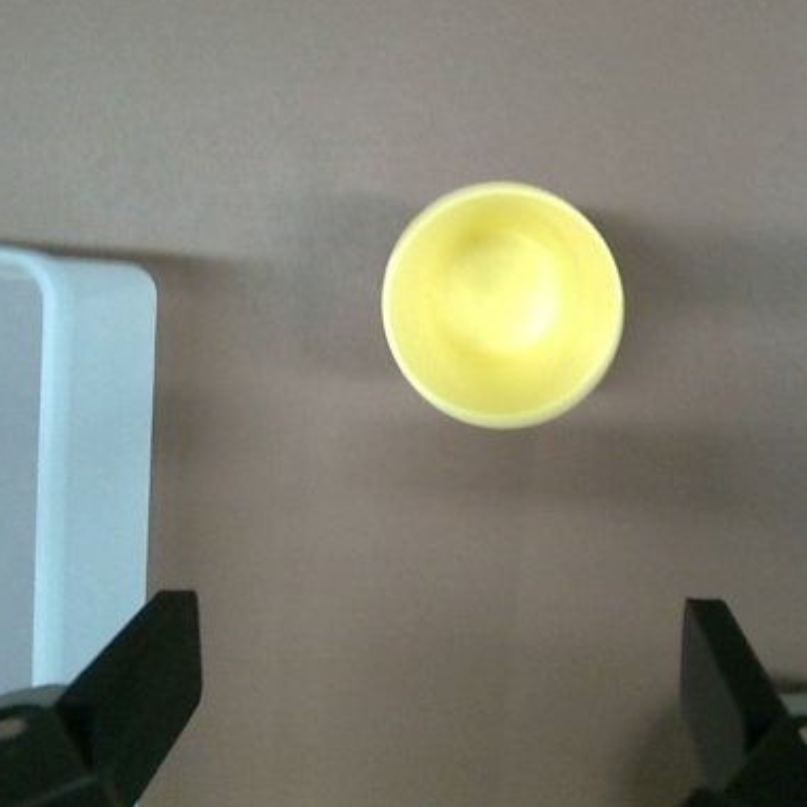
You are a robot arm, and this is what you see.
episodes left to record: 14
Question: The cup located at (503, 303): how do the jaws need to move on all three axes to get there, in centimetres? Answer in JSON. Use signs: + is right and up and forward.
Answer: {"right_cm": 1.4, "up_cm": 5.8, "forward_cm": 18.6}

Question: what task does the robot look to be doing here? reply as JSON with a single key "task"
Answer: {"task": "picking up a yellow cup"}

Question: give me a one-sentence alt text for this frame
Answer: A gripper's open black jaws over a brownish surface with a round yellow cup and part of a pale blue bin in view.

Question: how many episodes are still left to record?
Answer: There are 14 episodes left to record.

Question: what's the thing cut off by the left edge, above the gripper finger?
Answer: a pale blue plastic bin or tray

